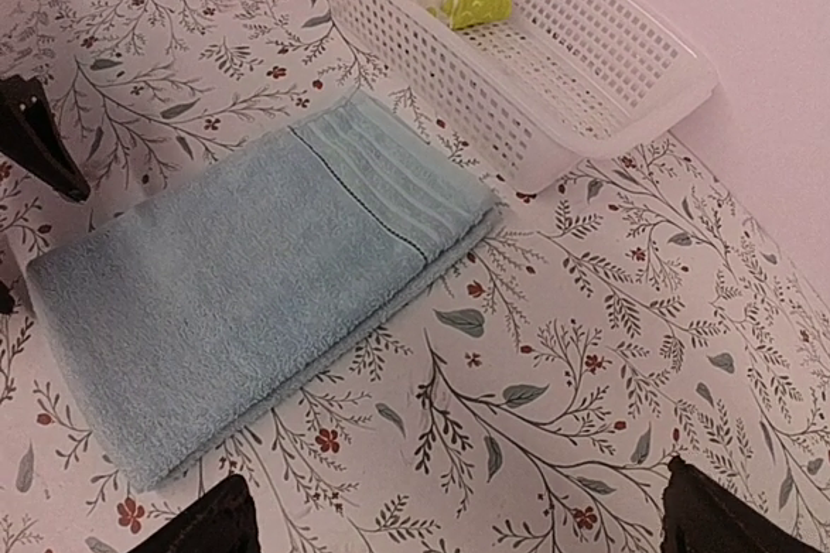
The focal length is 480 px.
(1) Sideways, where's the blue towel near (x=205, y=303) compared to the fingertips? Answer in millimetres. Digits only. Count right as positive.
Solution: -143
(2) How far does the TCP still need to travel forward to reach the level of the blue towel near (x=205, y=303)? Answer in millimetres. Digits only.
Solution: 153
